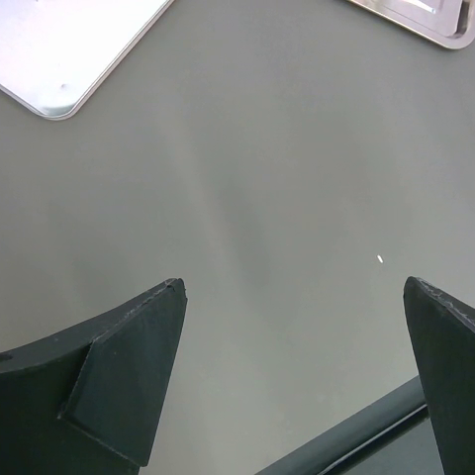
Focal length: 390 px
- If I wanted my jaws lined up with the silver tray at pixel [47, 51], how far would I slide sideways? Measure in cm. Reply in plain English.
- I need to move sideways to line up with the silver tray at pixel [47, 51], and the move is 19.4 cm left.
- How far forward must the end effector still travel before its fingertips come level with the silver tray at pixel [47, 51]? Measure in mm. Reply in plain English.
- The axial distance from the jaws to the silver tray at pixel [47, 51] is 221 mm.
